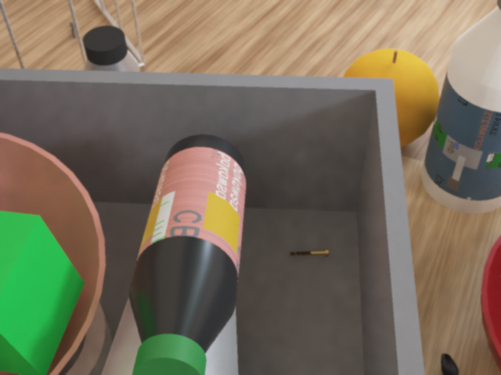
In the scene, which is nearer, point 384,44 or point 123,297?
point 123,297

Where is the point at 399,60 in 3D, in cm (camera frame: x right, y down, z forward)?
(11.0, -9.3, 50.4)

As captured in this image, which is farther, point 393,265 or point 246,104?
point 246,104

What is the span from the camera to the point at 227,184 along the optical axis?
0.37 m

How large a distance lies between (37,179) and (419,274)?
25.7 centimetres

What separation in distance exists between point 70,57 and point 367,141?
12.51 inches

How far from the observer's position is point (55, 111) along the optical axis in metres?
0.44

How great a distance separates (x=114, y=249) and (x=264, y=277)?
10.8 centimetres

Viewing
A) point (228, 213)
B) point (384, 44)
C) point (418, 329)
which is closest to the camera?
point (418, 329)

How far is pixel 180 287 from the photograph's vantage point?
30.2 cm

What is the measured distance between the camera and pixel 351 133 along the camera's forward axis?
44.0 centimetres

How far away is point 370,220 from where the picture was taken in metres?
0.41

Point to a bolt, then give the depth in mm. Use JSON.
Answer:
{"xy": [311, 252], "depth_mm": 472}

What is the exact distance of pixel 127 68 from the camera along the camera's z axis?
501mm

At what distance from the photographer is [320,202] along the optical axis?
0.49 metres

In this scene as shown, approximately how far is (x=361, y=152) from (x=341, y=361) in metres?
0.14

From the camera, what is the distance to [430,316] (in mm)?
446

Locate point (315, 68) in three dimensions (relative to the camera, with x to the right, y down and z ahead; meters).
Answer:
(0.058, -0.107, 0.613)
